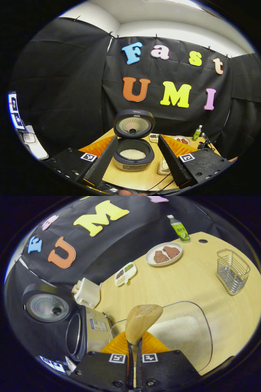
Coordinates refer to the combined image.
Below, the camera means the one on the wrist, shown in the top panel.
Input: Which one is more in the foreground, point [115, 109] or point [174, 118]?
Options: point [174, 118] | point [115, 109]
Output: point [174, 118]
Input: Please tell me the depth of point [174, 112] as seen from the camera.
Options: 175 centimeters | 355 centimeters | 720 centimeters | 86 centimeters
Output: 86 centimeters
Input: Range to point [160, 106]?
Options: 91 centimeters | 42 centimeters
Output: 91 centimeters
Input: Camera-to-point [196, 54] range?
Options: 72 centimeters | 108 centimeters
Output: 72 centimeters
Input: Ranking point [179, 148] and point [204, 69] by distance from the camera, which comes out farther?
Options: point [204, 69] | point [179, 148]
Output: point [204, 69]
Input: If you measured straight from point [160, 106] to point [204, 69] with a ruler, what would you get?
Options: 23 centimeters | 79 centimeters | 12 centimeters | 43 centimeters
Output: 79 centimeters
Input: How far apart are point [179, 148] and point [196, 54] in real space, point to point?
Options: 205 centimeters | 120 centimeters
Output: 120 centimeters
